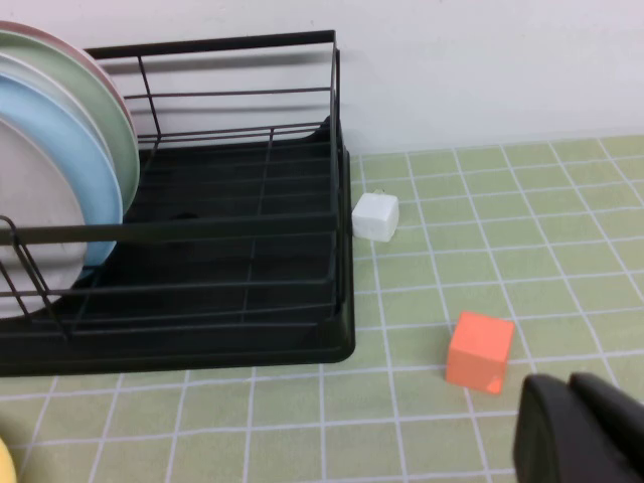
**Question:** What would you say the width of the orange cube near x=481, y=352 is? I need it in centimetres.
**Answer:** Roughly 3.9 cm.

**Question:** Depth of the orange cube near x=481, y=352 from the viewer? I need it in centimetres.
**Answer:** 40.9 cm, roughly.

